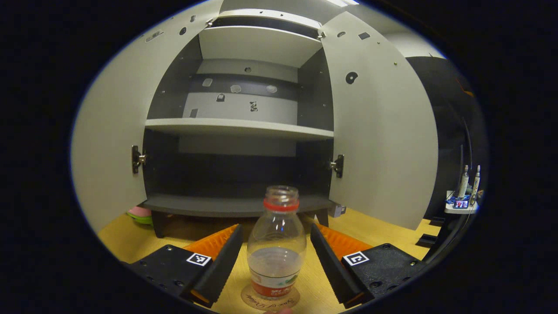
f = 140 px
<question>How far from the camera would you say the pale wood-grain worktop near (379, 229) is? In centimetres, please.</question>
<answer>39.0 centimetres</answer>
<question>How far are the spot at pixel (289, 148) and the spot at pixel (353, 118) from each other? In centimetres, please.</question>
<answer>33.0 centimetres</answer>
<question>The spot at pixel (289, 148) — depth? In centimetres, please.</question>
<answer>57.5 centimetres</answer>
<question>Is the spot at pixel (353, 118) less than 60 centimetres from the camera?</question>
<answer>yes</answer>
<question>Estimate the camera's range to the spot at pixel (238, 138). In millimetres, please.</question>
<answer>507 millimetres</answer>
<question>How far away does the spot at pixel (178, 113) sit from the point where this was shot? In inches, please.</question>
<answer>15.6 inches</answer>
